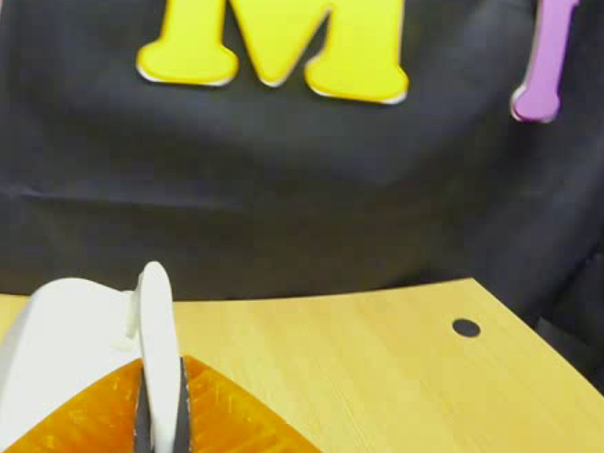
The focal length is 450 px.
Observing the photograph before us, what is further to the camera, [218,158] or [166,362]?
[218,158]

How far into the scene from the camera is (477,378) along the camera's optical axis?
1.879ft

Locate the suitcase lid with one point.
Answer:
[45,363]

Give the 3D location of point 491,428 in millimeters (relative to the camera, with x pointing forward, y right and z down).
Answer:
(482, 268, 298)

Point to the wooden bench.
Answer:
(398, 405)

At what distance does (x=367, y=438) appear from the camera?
44.8cm

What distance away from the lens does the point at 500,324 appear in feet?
2.332

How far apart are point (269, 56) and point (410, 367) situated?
494 mm

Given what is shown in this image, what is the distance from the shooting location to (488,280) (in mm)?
855

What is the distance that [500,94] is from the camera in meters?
0.628

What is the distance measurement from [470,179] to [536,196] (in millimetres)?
213

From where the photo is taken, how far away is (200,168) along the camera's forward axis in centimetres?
51.0

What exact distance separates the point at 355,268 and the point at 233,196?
0.835 feet

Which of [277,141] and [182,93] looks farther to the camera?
[277,141]

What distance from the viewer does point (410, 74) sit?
552 mm

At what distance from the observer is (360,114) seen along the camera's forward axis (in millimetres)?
551

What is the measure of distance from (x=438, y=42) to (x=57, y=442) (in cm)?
63.1

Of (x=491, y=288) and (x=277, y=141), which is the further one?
(x=491, y=288)

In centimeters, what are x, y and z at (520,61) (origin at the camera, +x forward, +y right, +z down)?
(61.8, 38.2, -27.9)
